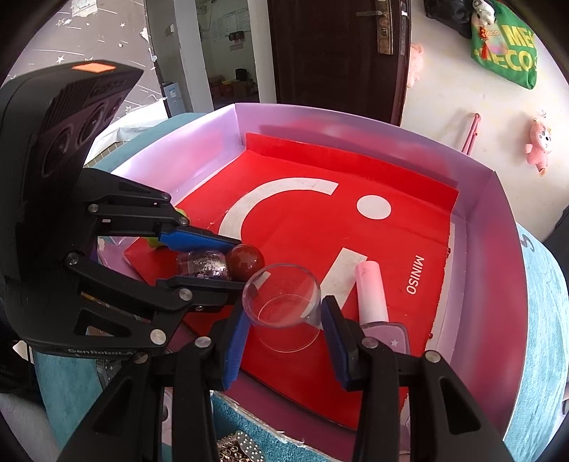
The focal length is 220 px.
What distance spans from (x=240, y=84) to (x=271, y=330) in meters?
4.38

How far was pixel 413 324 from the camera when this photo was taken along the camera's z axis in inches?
4.55

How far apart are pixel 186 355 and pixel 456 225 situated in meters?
0.23

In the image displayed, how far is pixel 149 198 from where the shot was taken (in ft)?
0.41

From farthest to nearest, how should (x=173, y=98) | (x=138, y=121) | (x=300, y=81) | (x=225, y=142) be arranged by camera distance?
(x=173, y=98) → (x=300, y=81) → (x=138, y=121) → (x=225, y=142)

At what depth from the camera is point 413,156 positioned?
16.4 cm

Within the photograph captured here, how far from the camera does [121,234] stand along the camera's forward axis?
0.366ft

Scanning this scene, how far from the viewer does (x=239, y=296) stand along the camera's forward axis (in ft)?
0.37

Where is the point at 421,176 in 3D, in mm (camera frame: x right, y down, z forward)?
(127, -65, 166)

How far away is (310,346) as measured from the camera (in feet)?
0.38

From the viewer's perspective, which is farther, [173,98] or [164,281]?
[173,98]

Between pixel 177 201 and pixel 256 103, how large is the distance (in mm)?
149

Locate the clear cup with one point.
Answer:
[282,302]

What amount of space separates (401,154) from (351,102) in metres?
0.79

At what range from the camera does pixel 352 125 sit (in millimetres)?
181

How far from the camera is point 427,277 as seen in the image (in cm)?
13.4

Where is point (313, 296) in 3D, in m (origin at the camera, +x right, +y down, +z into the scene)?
(0.014, 0.024, 0.102)

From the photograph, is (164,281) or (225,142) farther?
(225,142)
